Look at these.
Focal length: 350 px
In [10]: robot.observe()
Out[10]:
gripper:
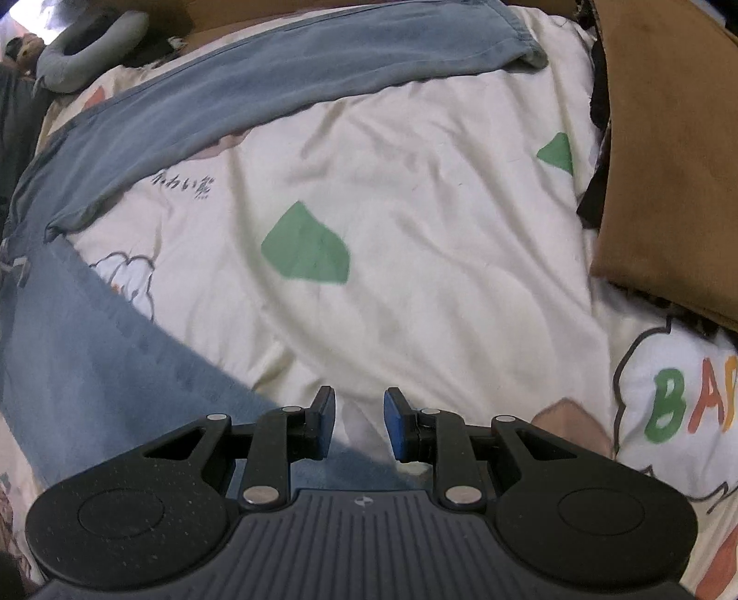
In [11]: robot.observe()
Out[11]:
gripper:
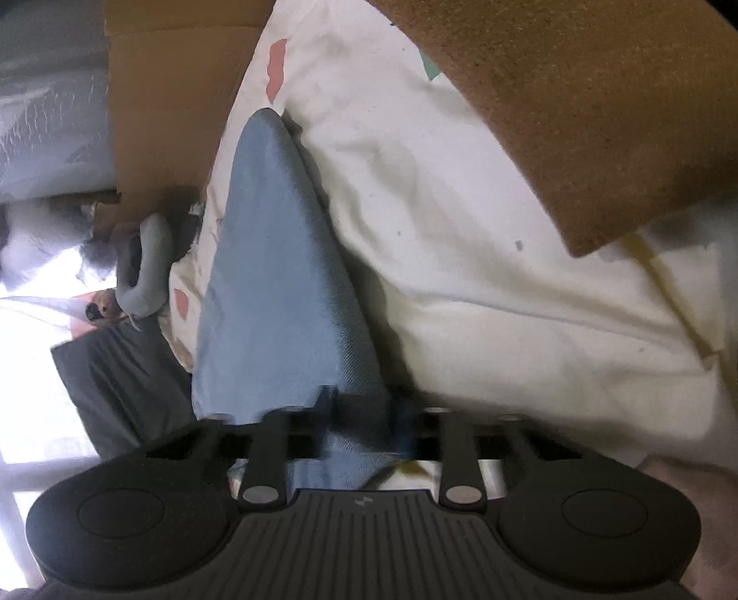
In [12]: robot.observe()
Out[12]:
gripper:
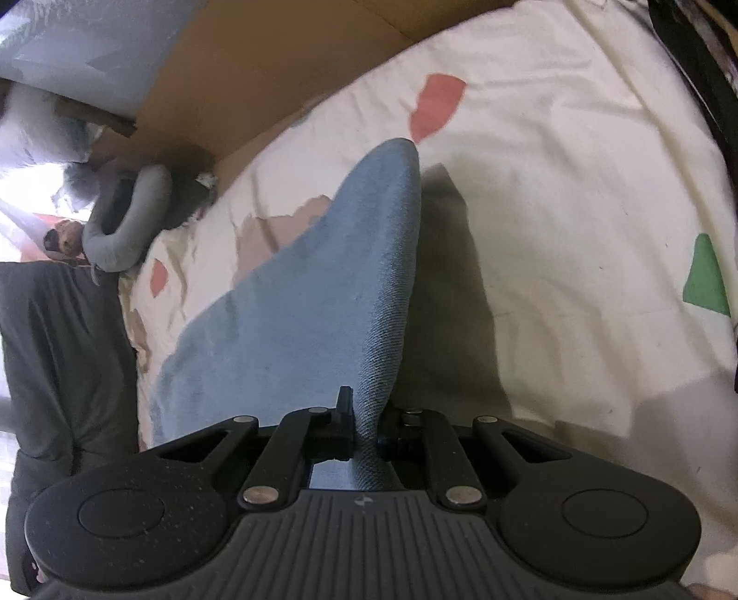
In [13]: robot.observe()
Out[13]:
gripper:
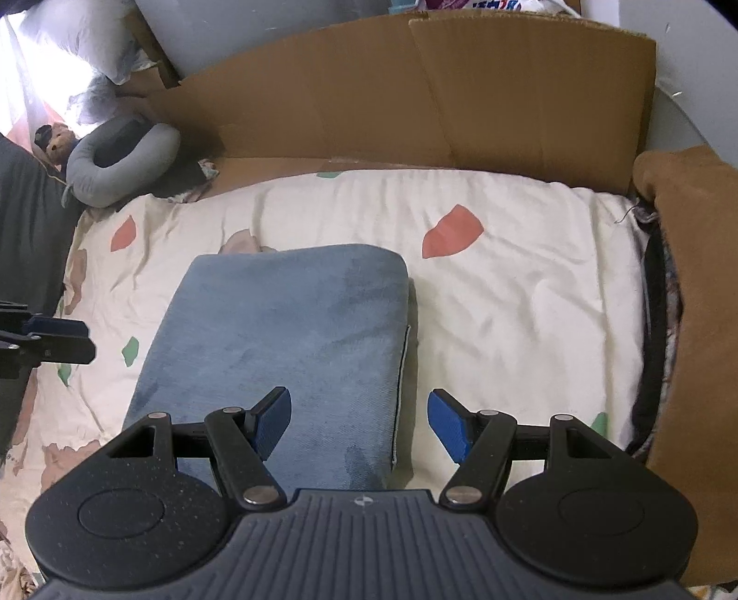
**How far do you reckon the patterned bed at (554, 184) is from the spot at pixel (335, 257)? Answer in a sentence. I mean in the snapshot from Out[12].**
In the real scene, the patterned bed at (554, 184) and the spot at pixel (335, 257) are separated by 14.8 centimeters, point to point.

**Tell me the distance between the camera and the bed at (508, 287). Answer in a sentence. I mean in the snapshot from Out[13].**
The range from the camera to the bed at (508, 287) is 29.6 centimeters.

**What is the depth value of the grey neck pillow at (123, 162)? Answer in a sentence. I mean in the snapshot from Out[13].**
The grey neck pillow at (123, 162) appears at a camera distance of 52.2 centimeters.

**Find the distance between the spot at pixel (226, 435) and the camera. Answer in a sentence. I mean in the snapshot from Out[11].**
Measured from the camera, the spot at pixel (226, 435) is 7.8 centimeters away.

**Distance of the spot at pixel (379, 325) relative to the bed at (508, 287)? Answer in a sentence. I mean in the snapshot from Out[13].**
The estimated distance from the spot at pixel (379, 325) to the bed at (508, 287) is 12.8 centimeters.

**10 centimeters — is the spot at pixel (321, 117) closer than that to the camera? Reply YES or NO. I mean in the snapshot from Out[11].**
NO

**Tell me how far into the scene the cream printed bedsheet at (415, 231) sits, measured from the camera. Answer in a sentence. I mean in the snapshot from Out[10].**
Measured from the camera, the cream printed bedsheet at (415, 231) is 21.1 centimeters away.

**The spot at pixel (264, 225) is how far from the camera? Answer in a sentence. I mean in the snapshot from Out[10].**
The z-distance from the camera to the spot at pixel (264, 225) is 24.4 centimeters.

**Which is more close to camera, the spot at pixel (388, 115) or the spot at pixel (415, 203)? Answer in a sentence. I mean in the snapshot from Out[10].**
Between the spot at pixel (388, 115) and the spot at pixel (415, 203), the one more in the foreground is the spot at pixel (415, 203).

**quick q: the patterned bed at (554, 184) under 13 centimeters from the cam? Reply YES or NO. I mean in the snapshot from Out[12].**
NO

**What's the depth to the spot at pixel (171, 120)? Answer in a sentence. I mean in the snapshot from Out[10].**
Relative to the camera, the spot at pixel (171, 120) sits at a depth of 33.0 centimeters.

